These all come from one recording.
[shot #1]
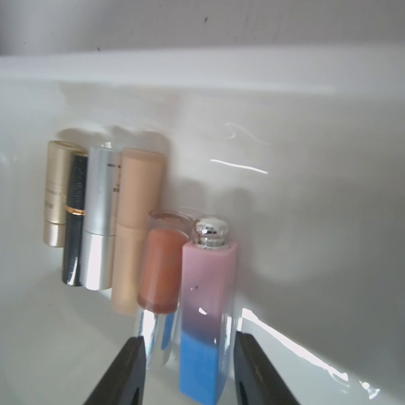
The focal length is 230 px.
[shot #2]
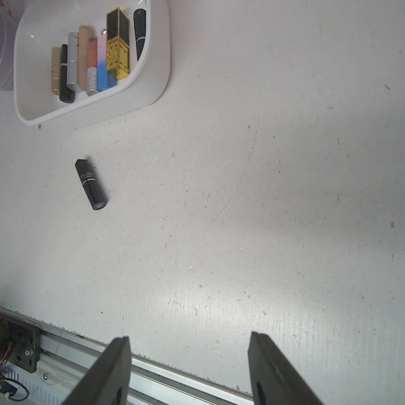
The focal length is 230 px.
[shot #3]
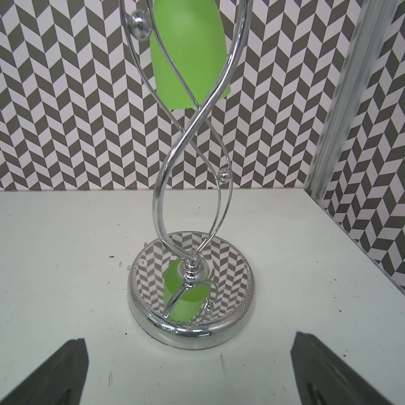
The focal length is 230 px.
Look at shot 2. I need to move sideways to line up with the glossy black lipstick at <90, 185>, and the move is twelve centimetres to the left.
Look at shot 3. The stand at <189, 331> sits twelve centimetres from the gripper's fingertips.
